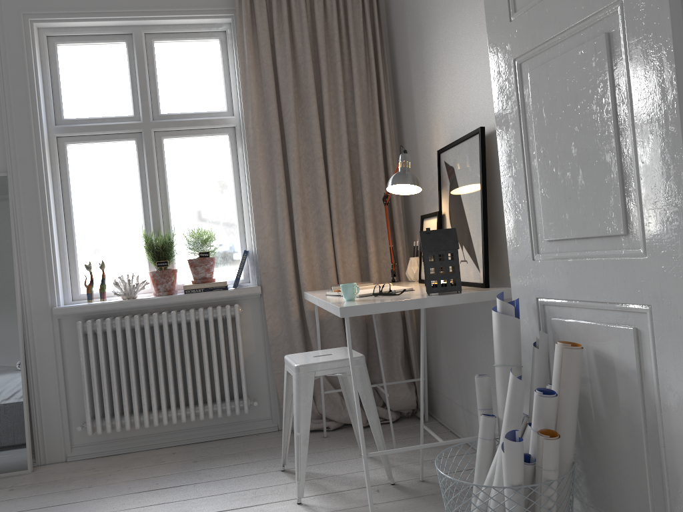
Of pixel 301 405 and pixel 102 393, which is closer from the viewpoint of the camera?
pixel 301 405

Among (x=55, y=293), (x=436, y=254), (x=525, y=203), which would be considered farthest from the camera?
(x=55, y=293)

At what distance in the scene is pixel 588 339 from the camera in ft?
5.19

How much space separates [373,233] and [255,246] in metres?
0.67

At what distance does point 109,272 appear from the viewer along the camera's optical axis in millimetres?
3329

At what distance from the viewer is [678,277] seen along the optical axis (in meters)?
1.30

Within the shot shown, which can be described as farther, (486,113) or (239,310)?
(239,310)

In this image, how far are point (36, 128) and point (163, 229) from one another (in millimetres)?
835

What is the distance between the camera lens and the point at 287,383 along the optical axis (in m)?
2.68

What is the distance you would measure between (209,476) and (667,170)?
7.48ft

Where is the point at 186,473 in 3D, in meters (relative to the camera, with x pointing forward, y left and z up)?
(2.78, 0.73, -1.03)

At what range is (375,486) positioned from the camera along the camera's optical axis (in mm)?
2418

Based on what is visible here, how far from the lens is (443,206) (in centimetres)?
269

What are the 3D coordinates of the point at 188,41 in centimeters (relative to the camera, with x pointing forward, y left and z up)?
(342, 89, 123)

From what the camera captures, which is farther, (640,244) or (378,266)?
(378,266)

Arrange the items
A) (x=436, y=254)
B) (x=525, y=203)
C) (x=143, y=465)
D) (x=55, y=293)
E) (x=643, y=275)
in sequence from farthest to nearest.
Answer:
1. (x=55, y=293)
2. (x=143, y=465)
3. (x=436, y=254)
4. (x=525, y=203)
5. (x=643, y=275)

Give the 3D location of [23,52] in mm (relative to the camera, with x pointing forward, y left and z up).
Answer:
(3131, 1686, 1068)

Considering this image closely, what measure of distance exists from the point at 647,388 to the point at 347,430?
2.03 metres

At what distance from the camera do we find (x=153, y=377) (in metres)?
3.12

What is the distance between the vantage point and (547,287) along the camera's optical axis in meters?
1.72

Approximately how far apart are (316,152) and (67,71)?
4.82 ft

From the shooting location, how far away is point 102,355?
3.08m

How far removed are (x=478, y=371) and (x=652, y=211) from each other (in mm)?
1428
